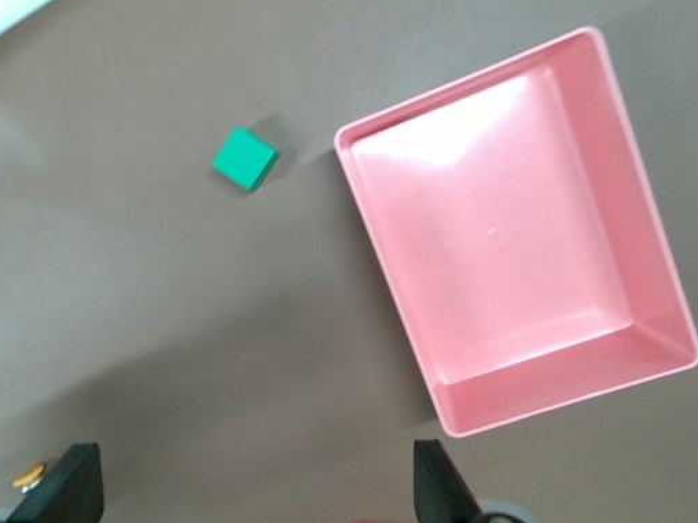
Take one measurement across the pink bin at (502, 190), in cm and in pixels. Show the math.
Real span ≈ 25.9 cm
Edges: (387, 277), (650, 193)
Span in pixels = √((650 − 387)² + (277 − 193)²) = 276 px
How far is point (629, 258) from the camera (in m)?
0.54
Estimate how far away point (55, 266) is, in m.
0.65
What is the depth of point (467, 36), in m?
0.55
